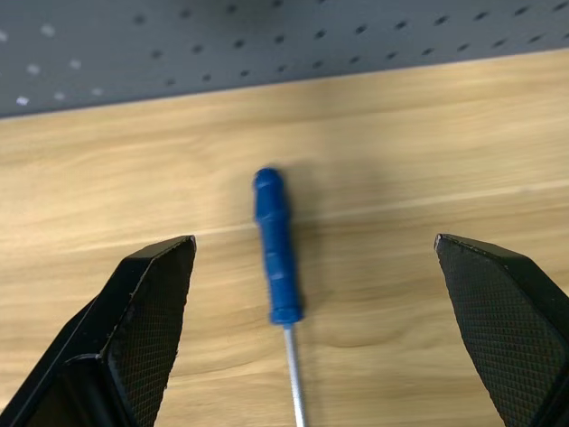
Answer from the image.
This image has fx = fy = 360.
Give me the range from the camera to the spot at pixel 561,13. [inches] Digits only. 8.4
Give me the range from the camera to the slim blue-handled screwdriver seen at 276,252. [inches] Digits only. 7.7
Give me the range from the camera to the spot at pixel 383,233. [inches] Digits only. 8.2
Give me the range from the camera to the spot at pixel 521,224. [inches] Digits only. 8.1
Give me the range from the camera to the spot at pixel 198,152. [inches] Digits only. 9.2
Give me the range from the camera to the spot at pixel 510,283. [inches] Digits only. 2.8
